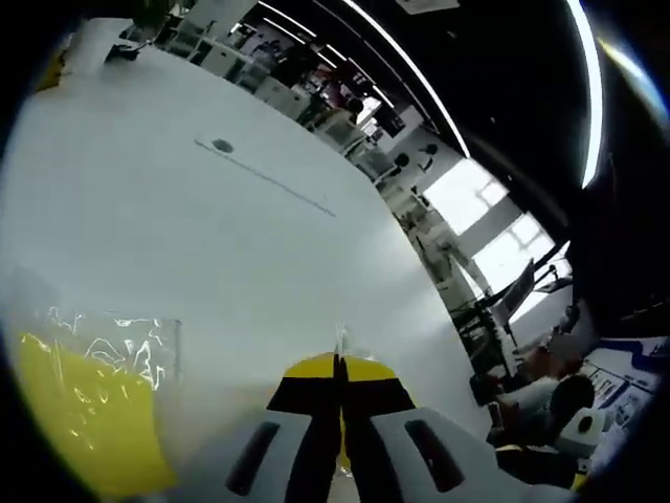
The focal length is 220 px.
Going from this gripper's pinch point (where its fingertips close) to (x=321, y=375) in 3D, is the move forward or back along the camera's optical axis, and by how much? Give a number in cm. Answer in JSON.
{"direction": "back", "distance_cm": 4.3}

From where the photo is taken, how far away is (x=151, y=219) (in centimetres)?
14.4

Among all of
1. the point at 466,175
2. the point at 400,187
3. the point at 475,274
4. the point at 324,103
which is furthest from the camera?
the point at 466,175

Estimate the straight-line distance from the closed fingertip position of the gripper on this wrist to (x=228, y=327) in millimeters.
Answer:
89

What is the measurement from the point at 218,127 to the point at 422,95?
589.8cm

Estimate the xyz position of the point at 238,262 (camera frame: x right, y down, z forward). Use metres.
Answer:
(-0.098, 0.010, 0.199)

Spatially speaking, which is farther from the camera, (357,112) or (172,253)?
(357,112)

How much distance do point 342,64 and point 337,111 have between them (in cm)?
101.4

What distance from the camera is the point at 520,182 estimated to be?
3066 millimetres

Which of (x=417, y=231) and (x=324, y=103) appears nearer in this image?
(x=324, y=103)

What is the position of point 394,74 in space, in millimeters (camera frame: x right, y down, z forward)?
(1370, -4437, 4111)

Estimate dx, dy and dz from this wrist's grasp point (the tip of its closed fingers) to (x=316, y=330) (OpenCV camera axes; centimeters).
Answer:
(-2.1, 3.0, 9.3)

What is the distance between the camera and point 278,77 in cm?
188.0

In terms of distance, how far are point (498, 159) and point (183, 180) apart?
4879 millimetres

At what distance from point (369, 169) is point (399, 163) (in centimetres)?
45.8

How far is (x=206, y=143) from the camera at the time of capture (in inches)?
10.72

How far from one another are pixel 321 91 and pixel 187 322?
11.123 ft

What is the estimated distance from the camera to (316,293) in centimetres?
25.5

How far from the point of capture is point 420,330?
1.304 feet

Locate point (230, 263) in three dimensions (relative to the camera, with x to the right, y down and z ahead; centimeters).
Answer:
(-10.2, 1.0, 19.1)

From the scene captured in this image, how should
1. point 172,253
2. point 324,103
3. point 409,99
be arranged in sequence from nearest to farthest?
1. point 172,253
2. point 324,103
3. point 409,99

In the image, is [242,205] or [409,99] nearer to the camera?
[242,205]

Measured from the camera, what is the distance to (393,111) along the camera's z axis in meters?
2.942

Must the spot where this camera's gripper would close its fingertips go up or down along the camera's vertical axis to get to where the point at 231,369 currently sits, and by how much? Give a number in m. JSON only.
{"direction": "down", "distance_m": 0.034}

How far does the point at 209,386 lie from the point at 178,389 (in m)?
0.024

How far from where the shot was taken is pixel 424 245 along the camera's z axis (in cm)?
478.2

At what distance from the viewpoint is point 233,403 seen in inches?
4.46
